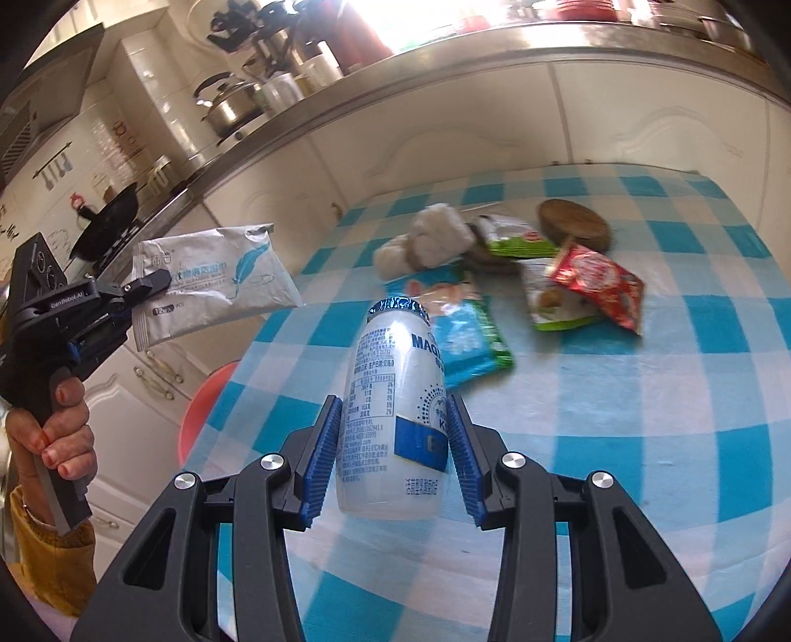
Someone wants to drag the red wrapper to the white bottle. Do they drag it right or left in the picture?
left
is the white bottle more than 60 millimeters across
No.
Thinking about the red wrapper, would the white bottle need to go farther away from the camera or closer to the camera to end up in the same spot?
farther
